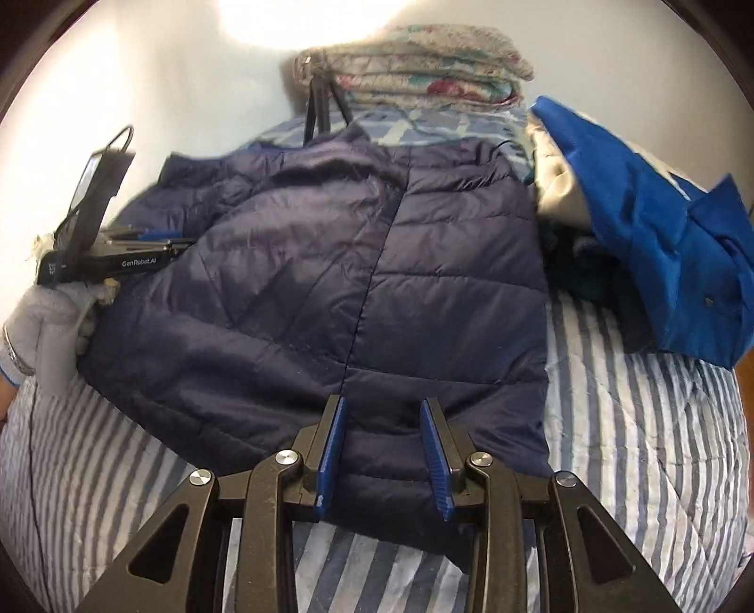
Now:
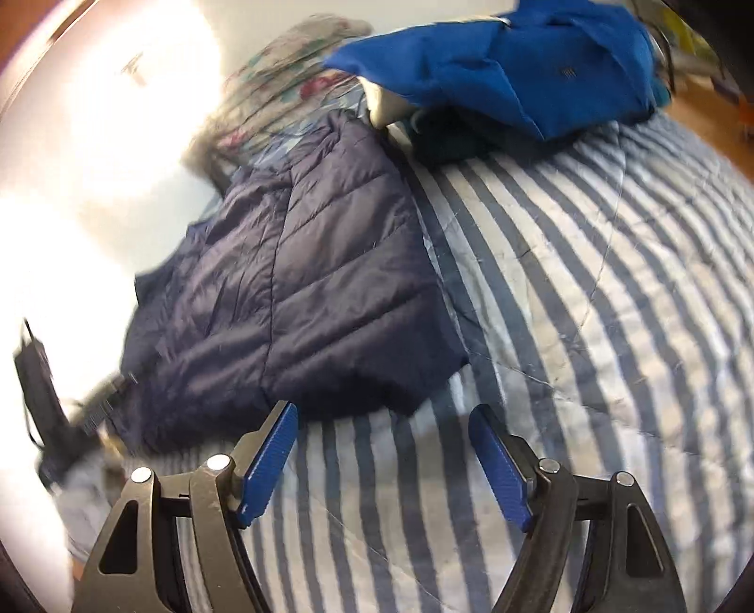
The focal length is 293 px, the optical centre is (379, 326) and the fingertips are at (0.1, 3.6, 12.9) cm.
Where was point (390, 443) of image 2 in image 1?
[414, 569]
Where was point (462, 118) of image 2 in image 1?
[614, 270]
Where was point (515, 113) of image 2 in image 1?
[663, 317]
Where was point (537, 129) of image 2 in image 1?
[664, 338]
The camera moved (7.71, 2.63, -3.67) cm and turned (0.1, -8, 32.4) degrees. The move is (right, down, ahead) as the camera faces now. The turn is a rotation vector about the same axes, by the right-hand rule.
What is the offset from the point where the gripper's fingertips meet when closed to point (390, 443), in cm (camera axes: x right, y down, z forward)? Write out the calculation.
In image 1: (414, 569)
Lens distortion: too large to triangulate
Depth by eye ≈ 12.4 cm
Right of the camera ≈ 0.5 cm
Down from the camera ≈ 5.2 cm
From the fingertips = (right, down, depth) - fingertips = (0.5, 5.2, 12.4) - (0.1, 3.6, 12.9) = (0.4, 1.6, -0.5) cm
If I closed now, would that point be between the fingertips? maybe
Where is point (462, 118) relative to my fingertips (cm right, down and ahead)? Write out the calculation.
In image 1: (614, 270)
Lens distortion: too large to triangulate
Depth by eye ≈ 16.2 cm
Right of the camera ≈ 5.8 cm
Down from the camera ≈ -14.6 cm
From the fingertips = (right, down, depth) - fingertips = (5.8, -14.6, 16.2) - (0.1, 3.6, 12.9) = (5.7, -18.2, 3.3) cm
If I closed now, would that point be between the fingertips? no
